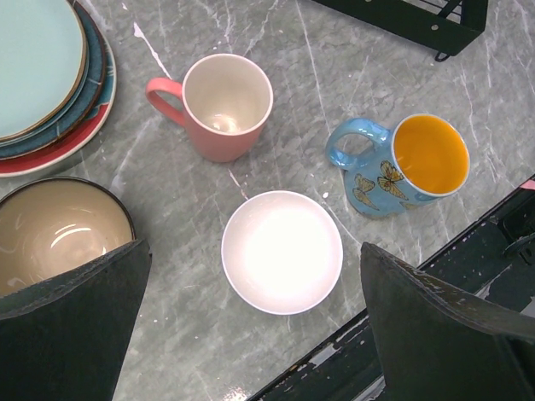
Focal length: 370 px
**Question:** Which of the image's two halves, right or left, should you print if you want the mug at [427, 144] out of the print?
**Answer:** left

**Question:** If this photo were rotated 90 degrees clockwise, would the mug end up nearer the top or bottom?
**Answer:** bottom

